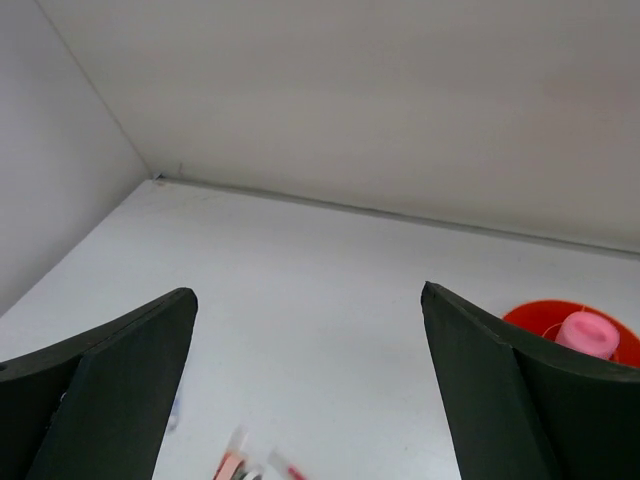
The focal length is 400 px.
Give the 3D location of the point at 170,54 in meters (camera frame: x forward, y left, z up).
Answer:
(0.654, 0.253, 0.314)

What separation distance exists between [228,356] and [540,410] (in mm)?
532

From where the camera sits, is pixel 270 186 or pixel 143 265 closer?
pixel 143 265

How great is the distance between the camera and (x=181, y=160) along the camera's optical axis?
0.870 meters

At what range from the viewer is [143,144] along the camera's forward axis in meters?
0.884

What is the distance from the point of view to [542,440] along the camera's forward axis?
0.225ft

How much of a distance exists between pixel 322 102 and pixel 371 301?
30.8 cm

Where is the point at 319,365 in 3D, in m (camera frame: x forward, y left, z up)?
(0.522, 0.003, -0.163)

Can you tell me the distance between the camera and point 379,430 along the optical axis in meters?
0.453

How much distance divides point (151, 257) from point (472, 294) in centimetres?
55.8

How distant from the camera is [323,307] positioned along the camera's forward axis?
584 millimetres

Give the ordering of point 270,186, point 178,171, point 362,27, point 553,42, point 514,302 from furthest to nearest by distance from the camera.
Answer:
1. point 178,171
2. point 270,186
3. point 514,302
4. point 362,27
5. point 553,42

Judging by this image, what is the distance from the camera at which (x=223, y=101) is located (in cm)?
68.5

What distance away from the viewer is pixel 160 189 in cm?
87.7

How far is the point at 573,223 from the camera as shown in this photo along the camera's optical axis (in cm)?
57.4

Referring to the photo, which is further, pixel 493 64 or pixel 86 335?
pixel 493 64

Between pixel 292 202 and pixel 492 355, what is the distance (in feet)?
2.272

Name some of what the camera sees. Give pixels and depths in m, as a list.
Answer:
- back wall (350, 90): 0.563 m
